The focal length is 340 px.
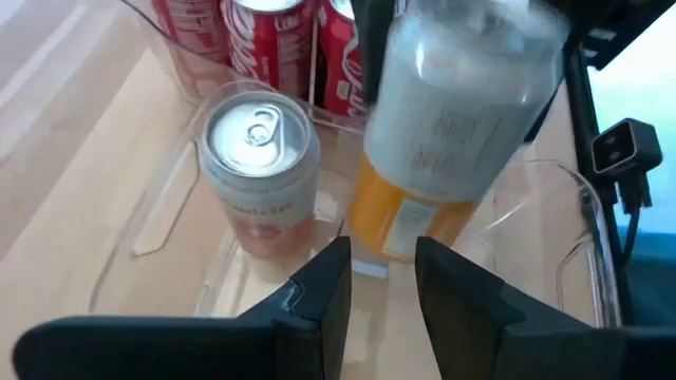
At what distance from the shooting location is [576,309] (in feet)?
0.93

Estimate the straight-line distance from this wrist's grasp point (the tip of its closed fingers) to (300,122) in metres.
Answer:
0.10

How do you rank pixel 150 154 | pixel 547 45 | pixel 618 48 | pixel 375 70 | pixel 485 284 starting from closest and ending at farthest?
pixel 485 284
pixel 547 45
pixel 375 70
pixel 150 154
pixel 618 48

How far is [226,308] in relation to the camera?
25.3 cm

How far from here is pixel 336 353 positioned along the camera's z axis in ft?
0.26

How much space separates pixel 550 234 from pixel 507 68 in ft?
0.85

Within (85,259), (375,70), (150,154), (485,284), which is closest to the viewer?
(485,284)

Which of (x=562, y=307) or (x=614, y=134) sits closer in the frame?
(x=562, y=307)

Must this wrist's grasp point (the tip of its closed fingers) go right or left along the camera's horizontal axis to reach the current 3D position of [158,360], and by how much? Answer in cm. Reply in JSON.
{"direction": "left", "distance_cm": 2.9}

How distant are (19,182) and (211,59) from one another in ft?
0.61

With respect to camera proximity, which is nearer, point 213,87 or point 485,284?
point 485,284

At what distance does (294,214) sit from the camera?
0.670 feet

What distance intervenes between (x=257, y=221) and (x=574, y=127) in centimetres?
36.4

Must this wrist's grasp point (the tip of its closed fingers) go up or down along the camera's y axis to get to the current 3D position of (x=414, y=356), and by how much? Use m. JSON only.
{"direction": "down", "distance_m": 0.101}

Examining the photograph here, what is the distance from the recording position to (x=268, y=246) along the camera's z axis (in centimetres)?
24.1

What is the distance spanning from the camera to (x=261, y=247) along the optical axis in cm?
24.4

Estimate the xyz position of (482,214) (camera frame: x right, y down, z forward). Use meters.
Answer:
(0.129, 0.019, 0.311)

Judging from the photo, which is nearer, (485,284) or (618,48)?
(485,284)

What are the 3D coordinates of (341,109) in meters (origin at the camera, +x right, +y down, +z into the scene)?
(0.001, -0.071, 0.288)

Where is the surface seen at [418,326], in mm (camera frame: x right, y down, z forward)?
(60, 102, 262)

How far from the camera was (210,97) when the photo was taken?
1.033 ft

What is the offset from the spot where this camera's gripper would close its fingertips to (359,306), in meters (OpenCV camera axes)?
(0.004, 0.068, 0.153)

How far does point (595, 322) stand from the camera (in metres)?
0.28

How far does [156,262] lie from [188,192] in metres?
0.06

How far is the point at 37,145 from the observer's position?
0.29m

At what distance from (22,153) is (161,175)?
11.6 centimetres

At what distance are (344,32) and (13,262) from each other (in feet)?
0.95
